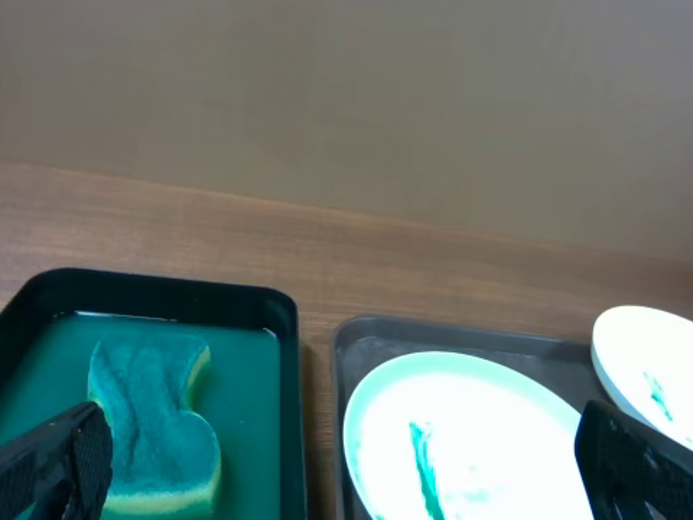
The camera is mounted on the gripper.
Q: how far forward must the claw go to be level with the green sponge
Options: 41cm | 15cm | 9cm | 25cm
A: 15cm
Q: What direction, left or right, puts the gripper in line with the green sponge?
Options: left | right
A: left
